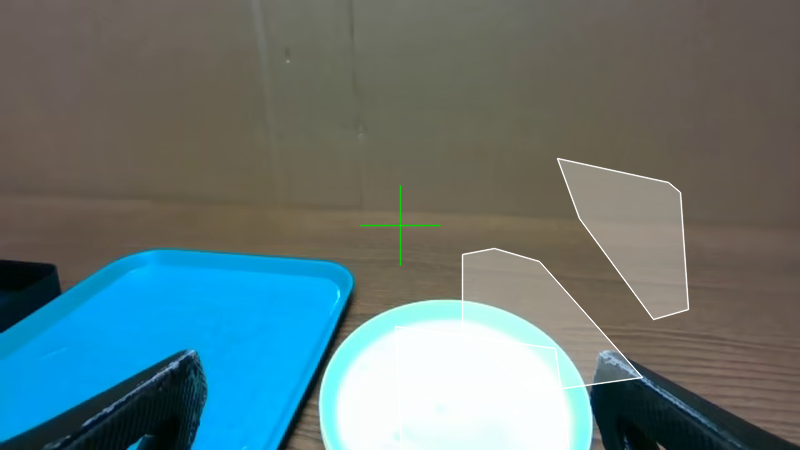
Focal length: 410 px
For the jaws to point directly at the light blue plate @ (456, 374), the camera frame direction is down.
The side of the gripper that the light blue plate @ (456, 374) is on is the right.
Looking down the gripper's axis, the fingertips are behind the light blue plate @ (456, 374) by 174 mm.
